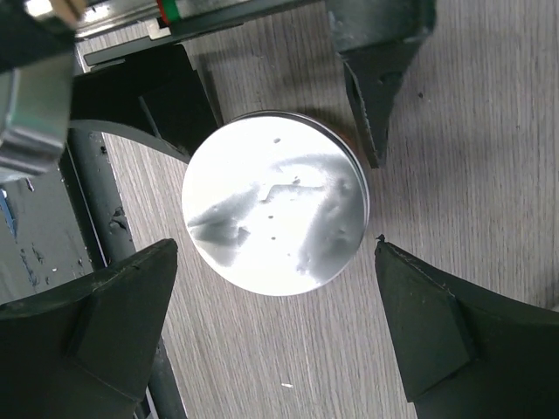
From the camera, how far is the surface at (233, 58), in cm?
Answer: Approx. 19.9 cm.
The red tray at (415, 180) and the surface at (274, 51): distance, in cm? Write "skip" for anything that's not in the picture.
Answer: skip
